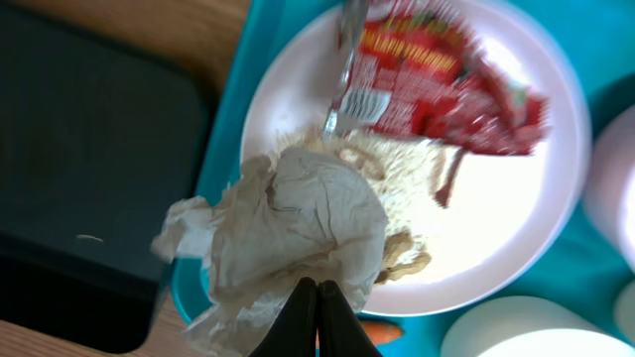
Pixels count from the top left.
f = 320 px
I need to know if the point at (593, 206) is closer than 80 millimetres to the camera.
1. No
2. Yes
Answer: 1
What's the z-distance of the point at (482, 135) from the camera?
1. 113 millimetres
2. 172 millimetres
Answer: 2
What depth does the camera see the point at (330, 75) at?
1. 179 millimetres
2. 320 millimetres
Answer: 1
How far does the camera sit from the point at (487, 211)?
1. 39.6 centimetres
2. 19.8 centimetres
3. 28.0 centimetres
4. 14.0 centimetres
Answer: 2
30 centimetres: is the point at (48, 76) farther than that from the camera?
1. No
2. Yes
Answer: 1
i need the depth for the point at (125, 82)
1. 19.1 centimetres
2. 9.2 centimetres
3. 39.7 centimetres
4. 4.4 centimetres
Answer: 1
